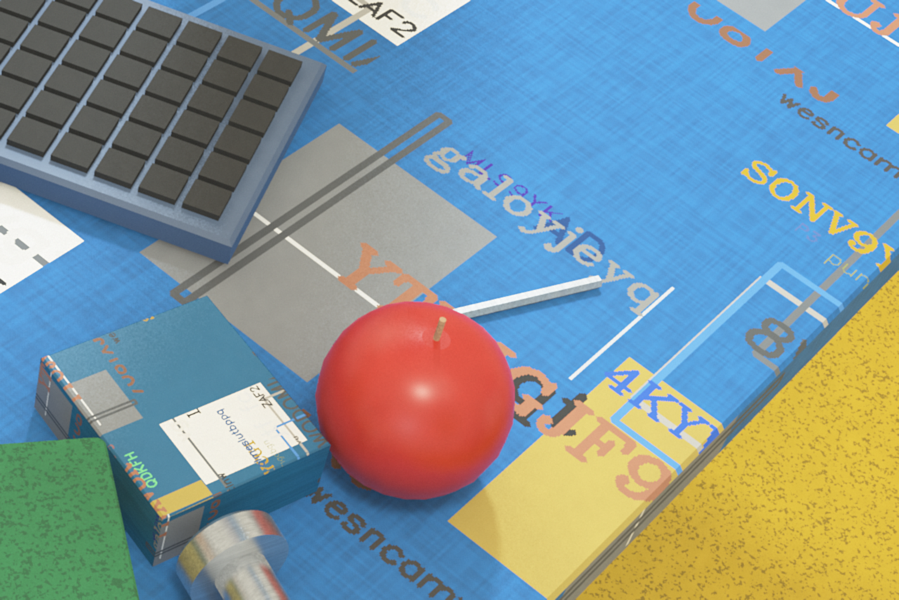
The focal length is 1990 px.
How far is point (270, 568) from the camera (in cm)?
68.0
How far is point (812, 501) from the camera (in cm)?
195.8
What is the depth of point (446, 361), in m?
0.708
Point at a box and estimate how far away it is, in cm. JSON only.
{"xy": [182, 424], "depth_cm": 71.0}
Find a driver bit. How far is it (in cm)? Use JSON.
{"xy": [531, 297], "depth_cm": 83.2}
